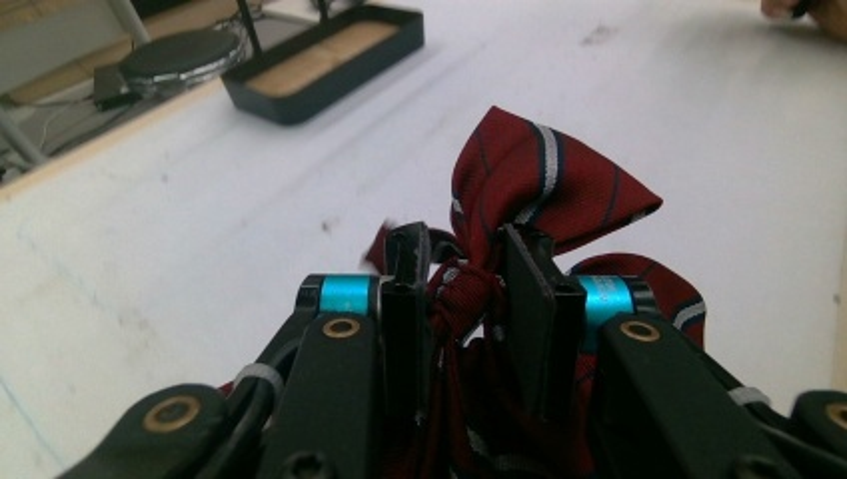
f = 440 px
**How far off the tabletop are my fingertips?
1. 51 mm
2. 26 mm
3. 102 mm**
3.

